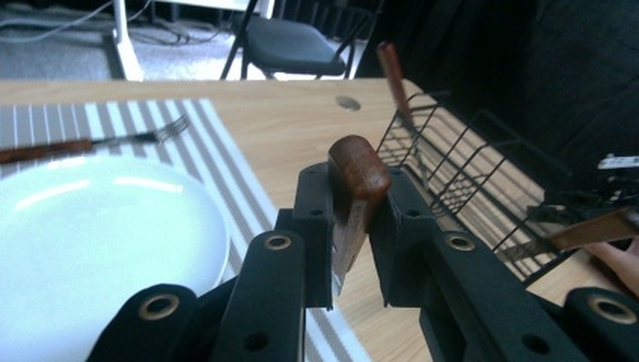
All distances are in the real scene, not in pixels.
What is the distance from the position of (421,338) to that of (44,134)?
0.43 metres

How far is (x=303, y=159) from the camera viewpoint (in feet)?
1.45

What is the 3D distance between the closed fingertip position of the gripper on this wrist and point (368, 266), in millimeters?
249

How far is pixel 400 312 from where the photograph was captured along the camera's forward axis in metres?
0.31

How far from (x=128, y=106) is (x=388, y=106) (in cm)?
44.0

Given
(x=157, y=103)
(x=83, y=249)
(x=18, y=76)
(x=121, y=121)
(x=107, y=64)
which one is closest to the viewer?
(x=83, y=249)

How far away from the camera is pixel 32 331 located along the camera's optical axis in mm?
216

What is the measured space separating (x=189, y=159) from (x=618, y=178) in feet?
1.76

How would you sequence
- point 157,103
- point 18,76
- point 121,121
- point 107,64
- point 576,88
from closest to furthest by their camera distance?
point 121,121 < point 157,103 < point 576,88 < point 18,76 < point 107,64

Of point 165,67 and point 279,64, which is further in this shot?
point 165,67

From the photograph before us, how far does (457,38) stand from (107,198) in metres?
1.60

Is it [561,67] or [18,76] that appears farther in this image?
[18,76]

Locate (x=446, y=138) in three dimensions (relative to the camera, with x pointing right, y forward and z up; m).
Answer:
(0.238, 0.610, 0.081)

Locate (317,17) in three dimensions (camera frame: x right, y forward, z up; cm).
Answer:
(-1.7, 233.9, 117.6)

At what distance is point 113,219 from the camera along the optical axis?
0.957 feet

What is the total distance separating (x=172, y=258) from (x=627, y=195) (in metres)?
0.54

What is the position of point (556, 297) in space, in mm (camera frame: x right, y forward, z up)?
(285, 390, -140)

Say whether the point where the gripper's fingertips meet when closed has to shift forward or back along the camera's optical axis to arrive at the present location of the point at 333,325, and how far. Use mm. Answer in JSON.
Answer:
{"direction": "forward", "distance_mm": 173}

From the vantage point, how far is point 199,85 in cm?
49.8

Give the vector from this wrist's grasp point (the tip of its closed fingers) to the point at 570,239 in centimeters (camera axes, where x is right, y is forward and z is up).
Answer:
(18.3, 13.6, -3.7)

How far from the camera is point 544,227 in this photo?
47.7 cm

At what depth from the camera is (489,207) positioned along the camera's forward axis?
49.0 centimetres

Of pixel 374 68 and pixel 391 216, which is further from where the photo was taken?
pixel 374 68

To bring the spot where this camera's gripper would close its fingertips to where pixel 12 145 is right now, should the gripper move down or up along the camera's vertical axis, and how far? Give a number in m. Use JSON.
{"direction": "up", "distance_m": 0.043}

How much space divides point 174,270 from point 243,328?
0.26 meters

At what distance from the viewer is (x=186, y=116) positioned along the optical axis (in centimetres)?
40.8

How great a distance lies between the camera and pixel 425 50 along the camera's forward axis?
5.213ft
